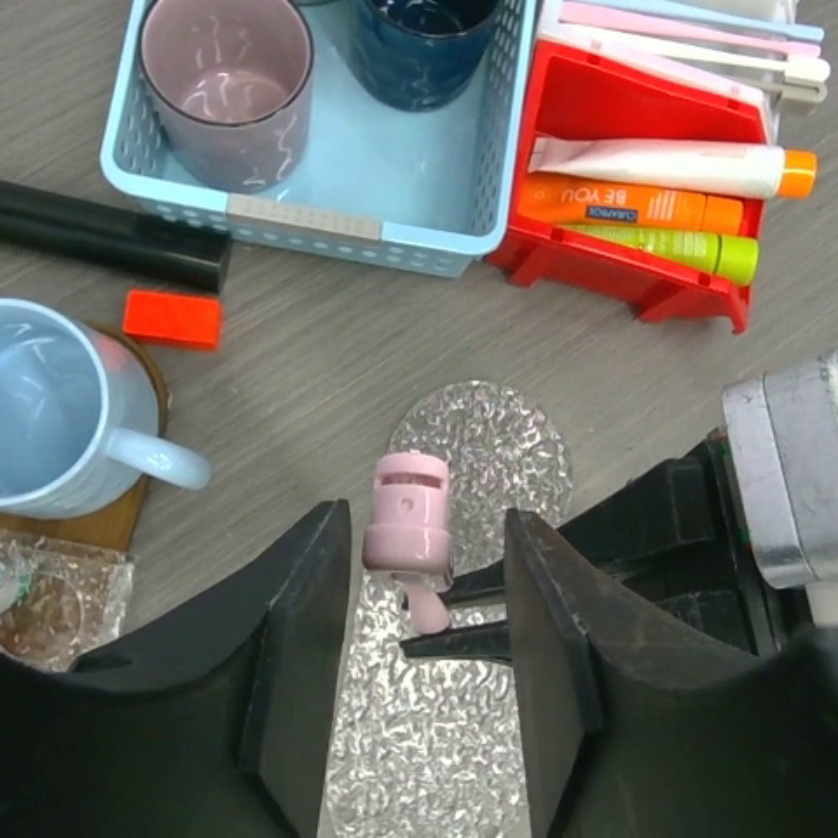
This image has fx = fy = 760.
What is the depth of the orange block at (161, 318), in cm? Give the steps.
Physical size ~ 5.1 cm
Edges: (125, 314), (219, 325)
Size in the image = sqrt((219 - 125)**2 + (325 - 314)**2) = 95 px
Depth = focal length * physical size / size in the image = 760 * 5.1 / 95 = 40.8 cm
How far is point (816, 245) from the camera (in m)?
0.533
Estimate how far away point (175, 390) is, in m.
0.446
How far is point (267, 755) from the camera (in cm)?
7.6
